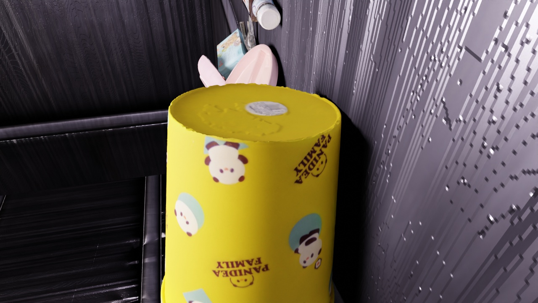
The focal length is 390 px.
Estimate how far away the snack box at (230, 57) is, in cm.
95.5
